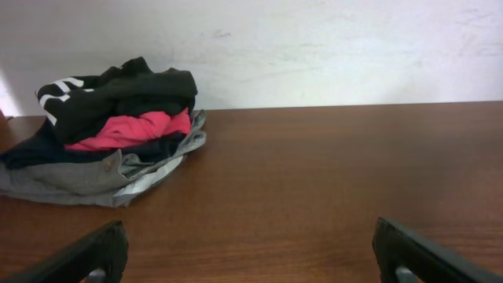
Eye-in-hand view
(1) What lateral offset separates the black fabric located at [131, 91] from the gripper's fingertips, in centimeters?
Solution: Left 17.6 cm.
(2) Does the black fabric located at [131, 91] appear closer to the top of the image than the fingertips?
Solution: Yes.
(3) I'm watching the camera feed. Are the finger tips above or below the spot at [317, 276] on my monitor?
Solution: Above.
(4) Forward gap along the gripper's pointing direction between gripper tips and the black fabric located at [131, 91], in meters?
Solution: About 0.294 m.
